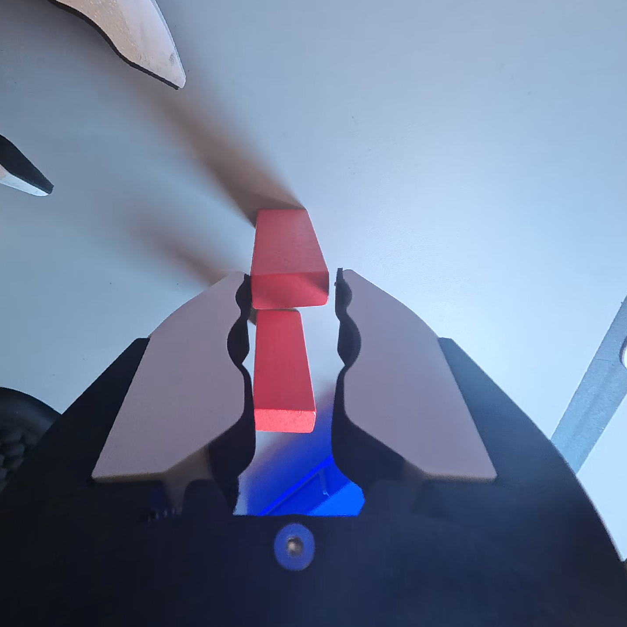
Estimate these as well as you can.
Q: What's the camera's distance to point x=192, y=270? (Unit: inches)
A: approx. 8.6 in
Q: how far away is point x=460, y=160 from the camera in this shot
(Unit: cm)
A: approx. 20.2 cm
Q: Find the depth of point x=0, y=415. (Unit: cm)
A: approx. 23.7 cm
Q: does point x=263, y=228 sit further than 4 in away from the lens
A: yes
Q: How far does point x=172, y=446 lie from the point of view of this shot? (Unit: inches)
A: approx. 2.6 in
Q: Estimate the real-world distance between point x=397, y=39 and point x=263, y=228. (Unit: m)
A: approx. 0.112 m
